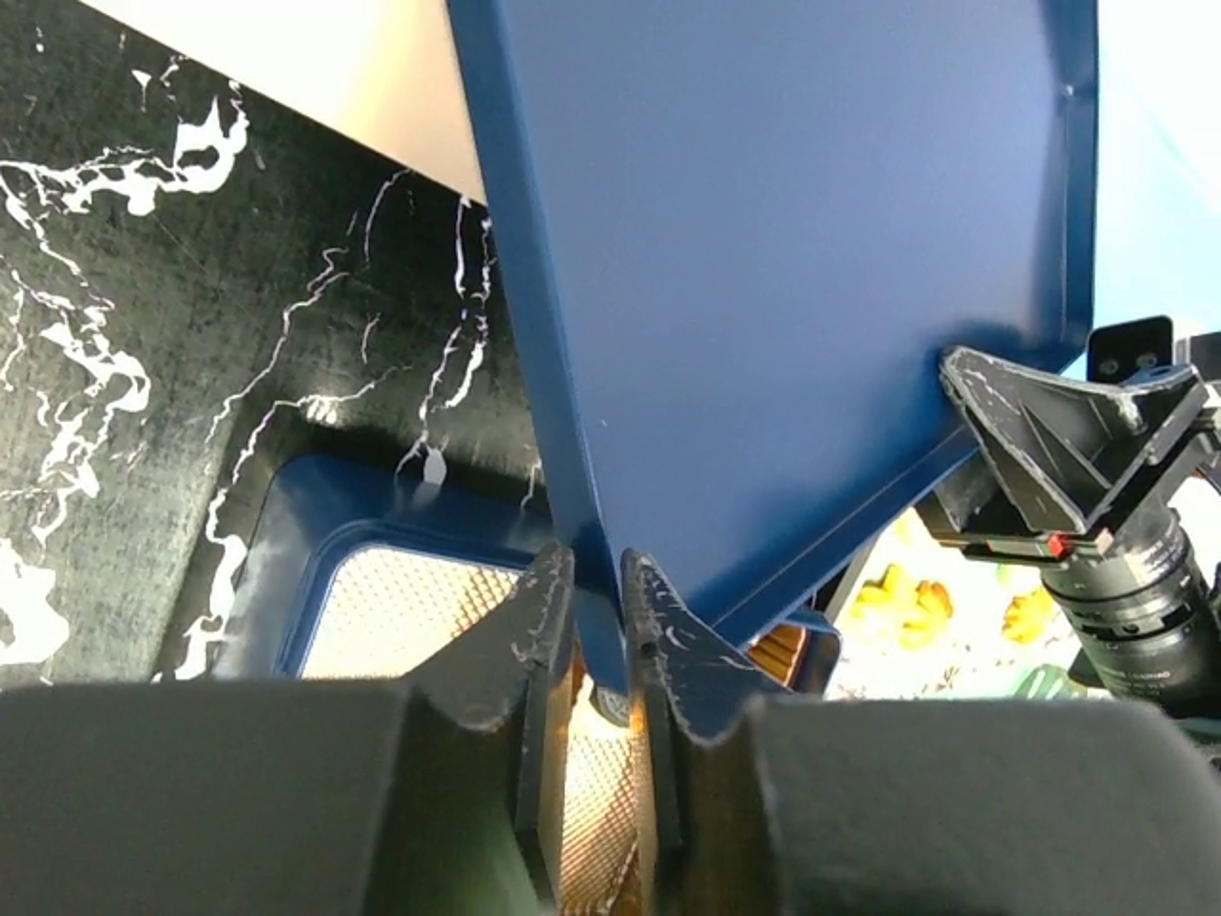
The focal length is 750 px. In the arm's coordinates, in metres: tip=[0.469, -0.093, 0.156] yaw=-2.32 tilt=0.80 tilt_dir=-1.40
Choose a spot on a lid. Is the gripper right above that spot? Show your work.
Lid: pixel (765, 205)
Spot straight below the gripper: (604, 561)
Gap right in the picture ≈ 0.071 m
Gap up in the picture ≈ 0.074 m
Picture right, in the arm's axes = (cos(yaw), sin(yaw)) = (cos(-2.32), sin(-2.32)) = (-0.681, -0.732)
Picture up, in the arm's axes = (-sin(yaw), cos(yaw)) = (0.732, -0.681)
Move = gap right × picture right + gap up × picture up = 0.071 × (-0.681, -0.732) + 0.074 × (0.732, -0.681) = (0.006, -0.102) m
Target = tip + move = (0.469, -0.093) + (0.006, -0.102) = (0.475, -0.195) m
Length of the move = √(0.006² + (-0.102)²) = 0.102 m
Lined up (within 0.02 m)? 0.102 ≥ 0.02, so no
